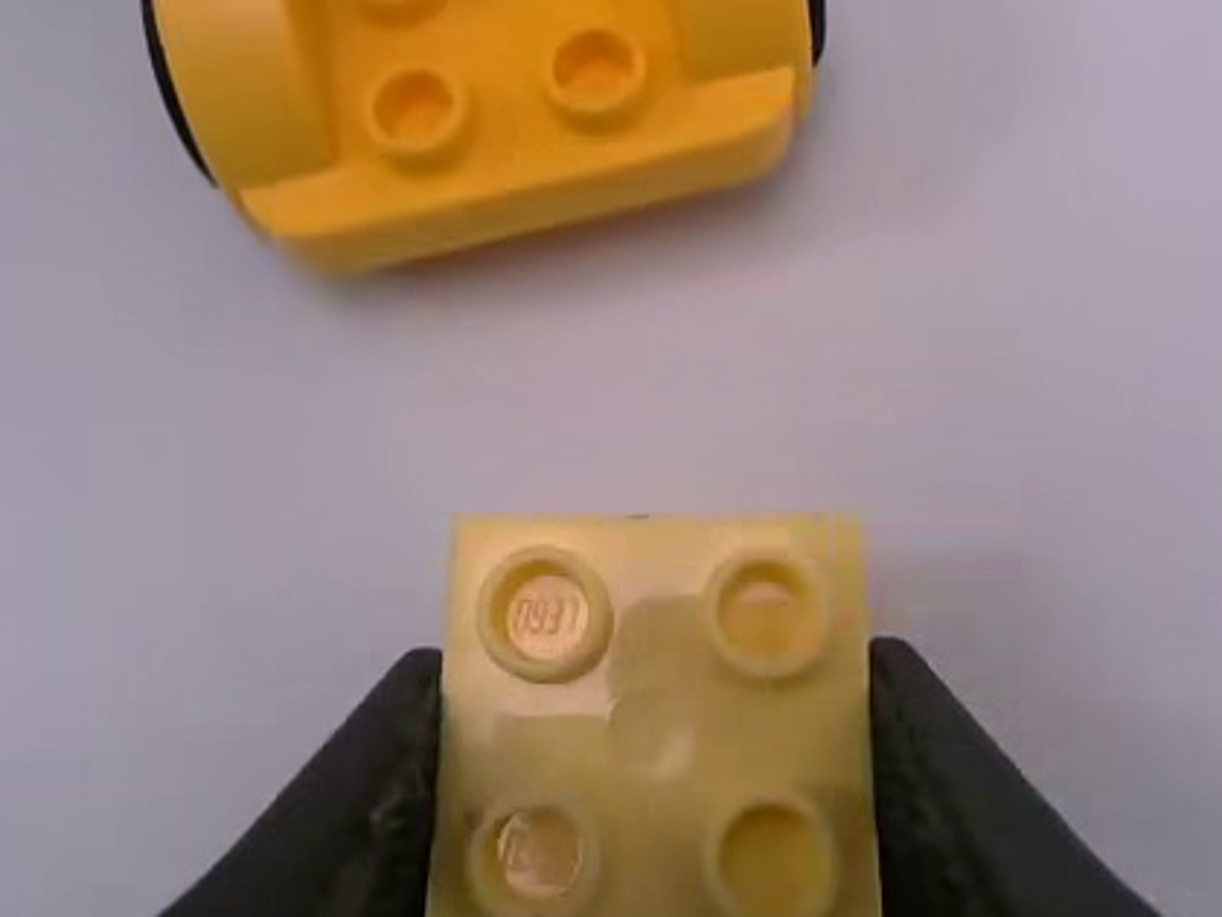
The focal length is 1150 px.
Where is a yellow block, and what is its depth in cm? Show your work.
Pixel: (659, 802)
Edge pixels: (443, 748), (868, 748)
Size in pixels = 868 - 443 = 425 px
Real size ≈ 3.1 cm
Depth = focal length · real size / size in pixels = 1150 · 3.1 / 425 = 8.4 cm
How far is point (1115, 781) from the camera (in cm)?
9.7
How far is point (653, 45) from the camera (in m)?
0.102
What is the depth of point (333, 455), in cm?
11.4
